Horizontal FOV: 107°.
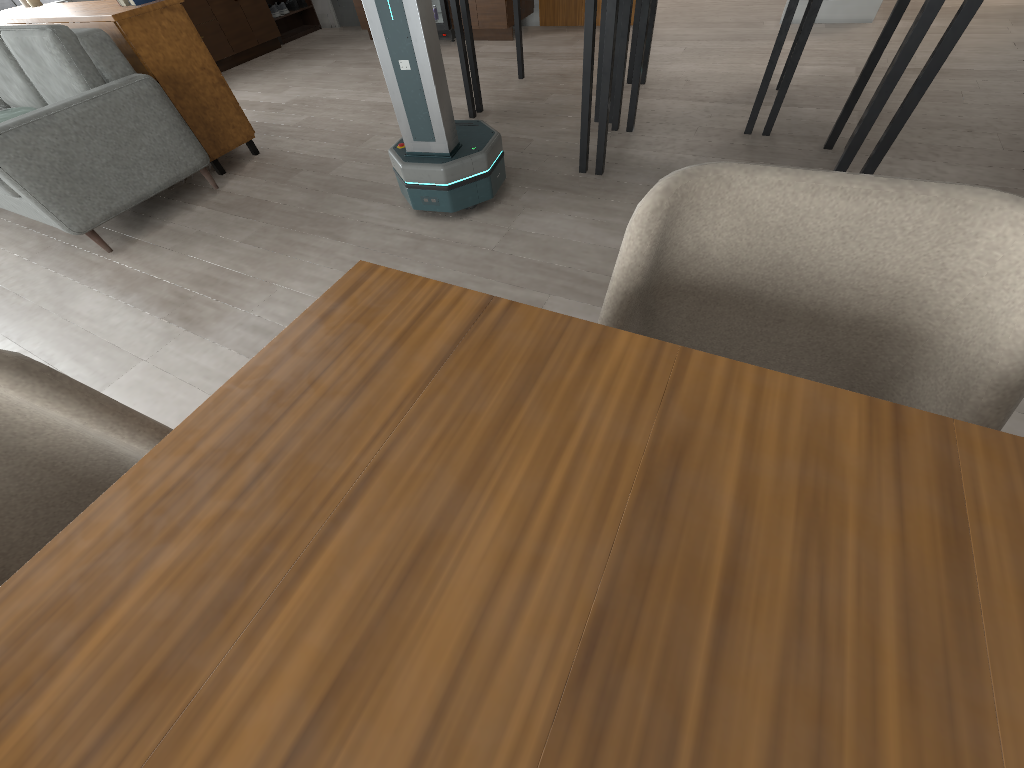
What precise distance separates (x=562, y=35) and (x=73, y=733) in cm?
519.0

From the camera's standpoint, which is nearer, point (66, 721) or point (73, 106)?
point (66, 721)

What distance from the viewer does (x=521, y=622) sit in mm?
251

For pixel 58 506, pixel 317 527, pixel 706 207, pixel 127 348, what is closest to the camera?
pixel 317 527

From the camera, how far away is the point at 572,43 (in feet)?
11.844

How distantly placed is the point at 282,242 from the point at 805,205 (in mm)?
2283

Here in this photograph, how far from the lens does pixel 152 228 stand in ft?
7.428

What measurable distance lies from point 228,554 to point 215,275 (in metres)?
2.143

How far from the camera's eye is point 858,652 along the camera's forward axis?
225mm

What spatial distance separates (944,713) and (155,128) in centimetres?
331.2

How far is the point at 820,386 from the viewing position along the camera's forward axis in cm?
33.2

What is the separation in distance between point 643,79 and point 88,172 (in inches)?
134.90

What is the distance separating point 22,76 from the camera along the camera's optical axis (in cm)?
217.6

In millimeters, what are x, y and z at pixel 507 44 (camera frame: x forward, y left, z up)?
(3815, 45, 3390)

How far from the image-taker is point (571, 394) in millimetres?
353

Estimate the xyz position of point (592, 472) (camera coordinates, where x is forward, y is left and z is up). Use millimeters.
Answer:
(307, -65, -71)

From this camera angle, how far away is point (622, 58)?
2118 millimetres

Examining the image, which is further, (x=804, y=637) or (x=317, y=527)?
(x=317, y=527)

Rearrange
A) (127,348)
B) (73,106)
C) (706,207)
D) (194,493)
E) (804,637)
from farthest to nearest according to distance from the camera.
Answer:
(73,106) → (127,348) → (706,207) → (194,493) → (804,637)

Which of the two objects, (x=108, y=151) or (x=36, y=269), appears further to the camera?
(x=36, y=269)

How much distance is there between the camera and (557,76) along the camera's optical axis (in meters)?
3.111

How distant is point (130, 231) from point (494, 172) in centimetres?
220.7

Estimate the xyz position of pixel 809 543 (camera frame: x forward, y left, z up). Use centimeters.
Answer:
(26.1, -20.4, -10.9)
